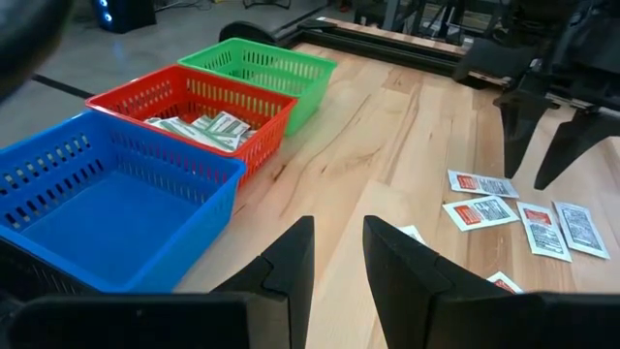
Question: which way to nudge the arm for the thin white packet at pixel (480, 212), left or right
Answer: right

Question: L/R offset to the blue bin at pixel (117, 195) from the tips? Answer in millimeters.
Answer: 173 millimetres left

Question: What is the forward (approach-axis) distance from the jaw tips to the thin white packet at pixel (480, 212)? Answer in millimeters.
Answer: 160 millimetres

Question: How far does the TCP still need to travel forward to reach the level of the blue bin? Answer in millimeters.
Answer: 142 millimetres

